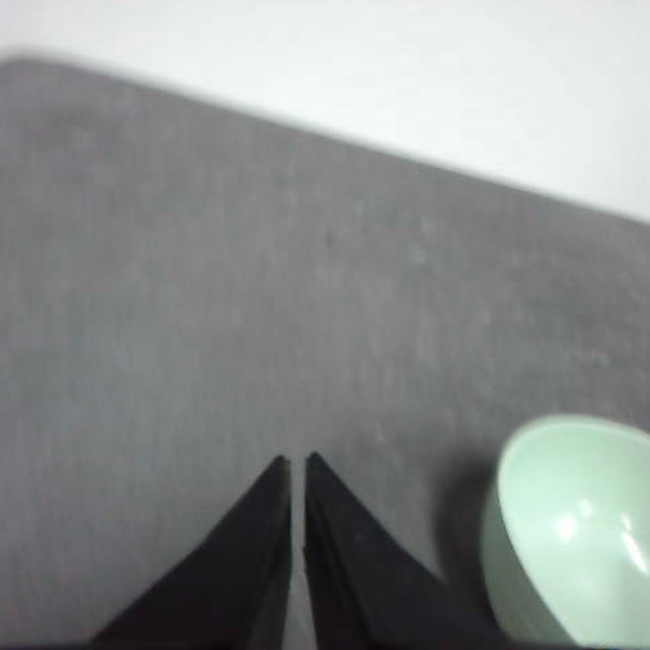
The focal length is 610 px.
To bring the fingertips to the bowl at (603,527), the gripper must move 14 cm right, 11 cm down and 12 cm forward.
